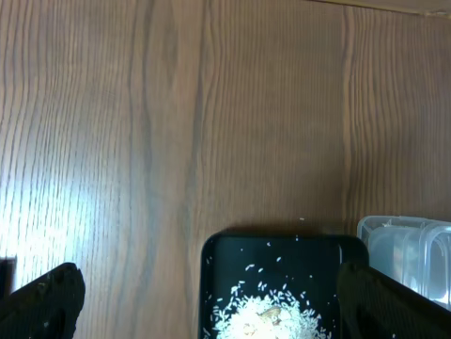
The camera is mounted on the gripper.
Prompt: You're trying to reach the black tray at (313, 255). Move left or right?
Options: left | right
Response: right

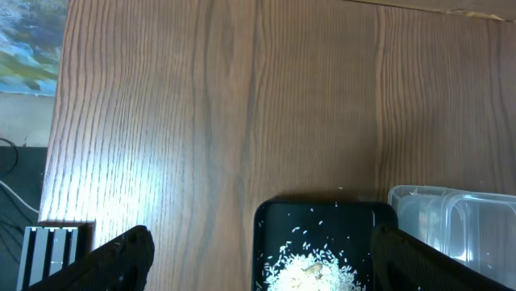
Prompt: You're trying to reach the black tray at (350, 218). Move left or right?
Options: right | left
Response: right

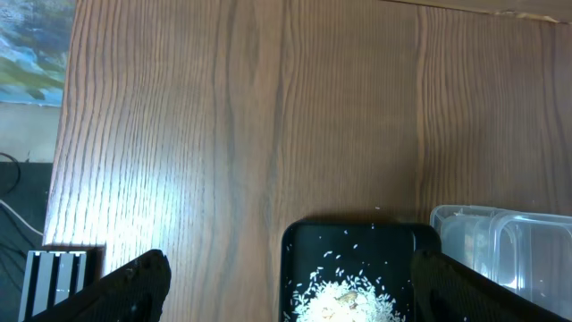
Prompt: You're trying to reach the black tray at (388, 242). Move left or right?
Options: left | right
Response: right

